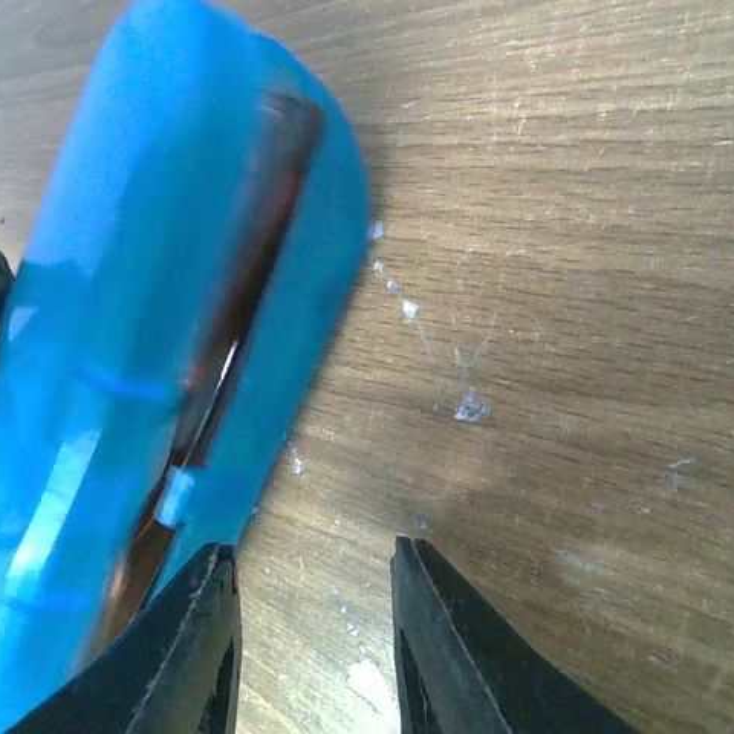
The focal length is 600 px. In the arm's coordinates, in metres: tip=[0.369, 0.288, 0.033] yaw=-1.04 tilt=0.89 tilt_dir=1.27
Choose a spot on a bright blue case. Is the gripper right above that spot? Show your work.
Bright blue case: pixel (124, 266)
Where the gripper would land: (383, 559)
Gap right in the image ~ -0.011 m
Gap up in the image ~ 0.047 m
Image right, in the arm's axes = (cos(yaw), sin(yaw)) = (cos(-1.04), sin(-1.04)) = (0.506, -0.862)
Image up, in the arm's axes = (-sin(yaw), cos(yaw)) = (0.862, 0.506)
Move = gap right * image right + gap up * image up = -0.011 * (0.506, -0.862) + 0.047 * (0.862, 0.506) = (0.035, 0.033) m
New position = tip + move = (0.369, 0.288) + (0.035, 0.033) = (0.404, 0.321) m
Length of the move = sqrt(0.035**2 + 0.033**2) = 0.048 m
Lined up (within 0.02 m)? 0.048 >= 0.02, so no
